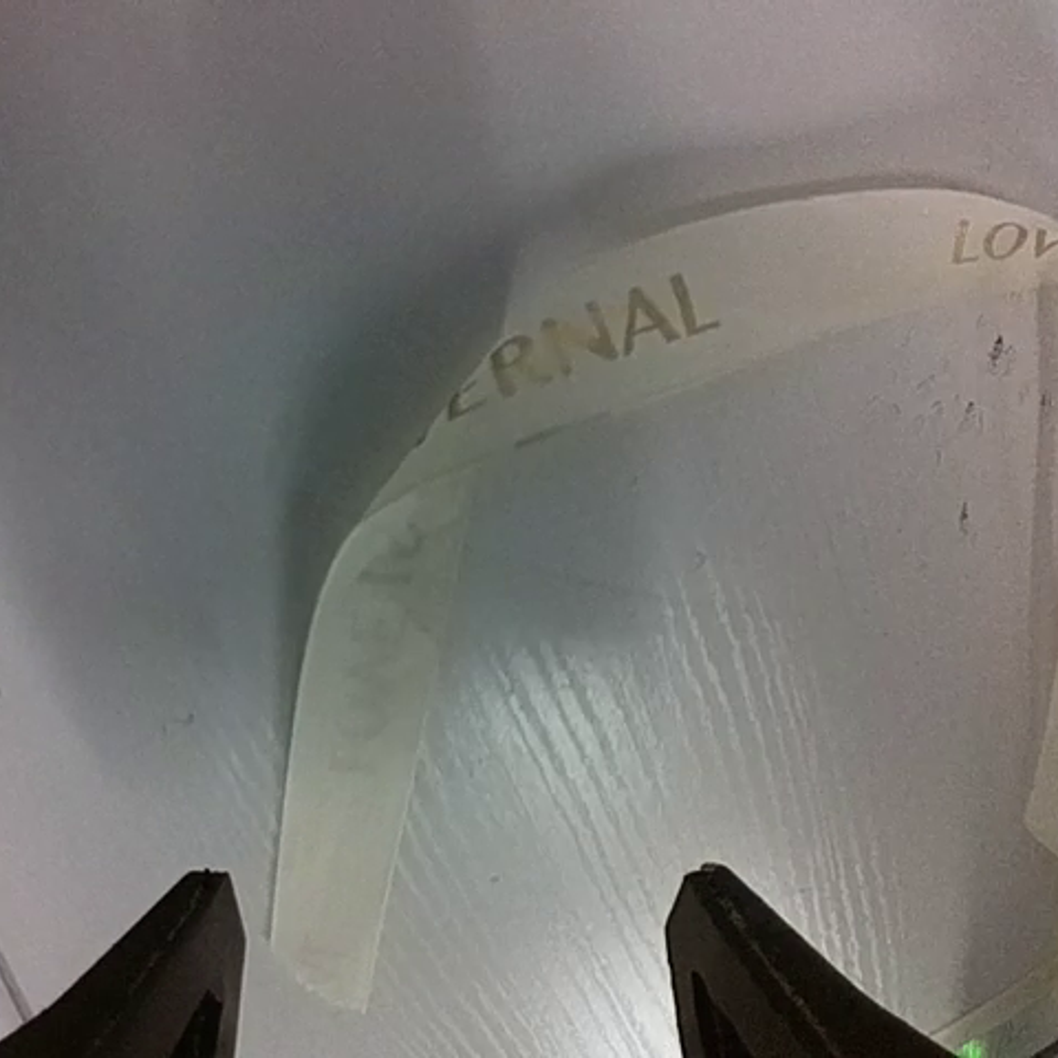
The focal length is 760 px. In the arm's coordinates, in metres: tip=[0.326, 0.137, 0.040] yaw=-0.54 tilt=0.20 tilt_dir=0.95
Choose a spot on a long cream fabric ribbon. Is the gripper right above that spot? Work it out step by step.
Long cream fabric ribbon: pixel (364, 750)
Spot straight below the gripper: (461, 744)
Offset right in the image ≈ -0.018 m
Offset up in the image ≈ -0.001 m
Image right, in the arm's axes = (cos(yaw), sin(yaw)) = (cos(-0.54), sin(-0.54)) = (0.858, -0.514)
Image up, in the arm's axes = (-sin(yaw), cos(yaw)) = (0.514, 0.858)
Move = offset right × image right + offset up × image up = -0.018 × (0.858, -0.514) + (-0.001) × (0.514, 0.858) = (-0.016, 0.008) m
New position = tip + move = (0.326, 0.137) + (-0.016, 0.008) = (0.310, 0.145) m
Length of the move = √((-0.016)² + 0.008²) = 0.018 m
Lined up (within 0.02 m)? 0.018 < 0.02, so yes
